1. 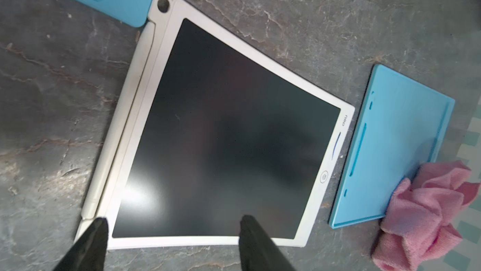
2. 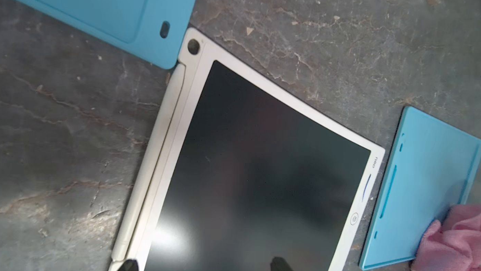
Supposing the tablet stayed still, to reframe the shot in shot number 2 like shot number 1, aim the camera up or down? down
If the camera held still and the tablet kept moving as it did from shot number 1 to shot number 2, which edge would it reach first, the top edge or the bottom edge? the bottom edge
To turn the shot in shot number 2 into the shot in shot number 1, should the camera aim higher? no
